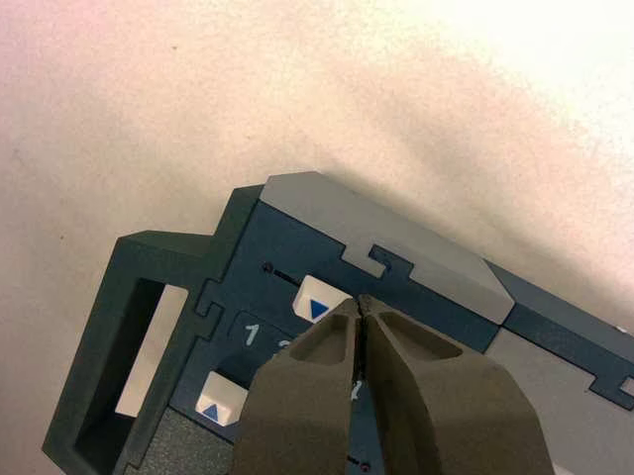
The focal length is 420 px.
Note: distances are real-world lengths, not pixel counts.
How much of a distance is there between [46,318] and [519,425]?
12.64 inches

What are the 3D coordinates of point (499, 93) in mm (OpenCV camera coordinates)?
(94, -75, 212)

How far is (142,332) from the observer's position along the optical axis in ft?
0.67

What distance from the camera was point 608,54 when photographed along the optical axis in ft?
0.65

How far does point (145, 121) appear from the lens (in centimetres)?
25.7

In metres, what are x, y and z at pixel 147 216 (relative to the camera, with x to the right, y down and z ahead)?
(-0.106, -0.013, 0.268)

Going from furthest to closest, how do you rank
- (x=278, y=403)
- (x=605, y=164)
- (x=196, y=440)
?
1. (x=605, y=164)
2. (x=196, y=440)
3. (x=278, y=403)

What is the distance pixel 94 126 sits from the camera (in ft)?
0.87

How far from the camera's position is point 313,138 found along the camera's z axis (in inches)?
9.34

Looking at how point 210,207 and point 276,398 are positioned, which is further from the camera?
point 210,207

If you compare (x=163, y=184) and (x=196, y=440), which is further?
(x=163, y=184)

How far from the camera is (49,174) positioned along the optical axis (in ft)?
0.91

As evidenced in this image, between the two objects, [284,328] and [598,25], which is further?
[598,25]

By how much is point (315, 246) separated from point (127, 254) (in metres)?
0.08

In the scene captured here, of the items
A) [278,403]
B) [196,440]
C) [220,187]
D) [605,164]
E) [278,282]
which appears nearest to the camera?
[278,403]

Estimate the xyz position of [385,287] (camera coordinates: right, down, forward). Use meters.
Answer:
(0.025, 0.018, 0.154)

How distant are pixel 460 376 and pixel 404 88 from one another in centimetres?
17.9

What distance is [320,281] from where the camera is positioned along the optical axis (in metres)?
0.16

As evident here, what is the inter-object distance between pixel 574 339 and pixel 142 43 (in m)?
0.27

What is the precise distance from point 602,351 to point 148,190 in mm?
248

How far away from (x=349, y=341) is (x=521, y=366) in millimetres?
87

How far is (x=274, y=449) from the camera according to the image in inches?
2.75

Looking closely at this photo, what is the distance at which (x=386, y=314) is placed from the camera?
0.12m
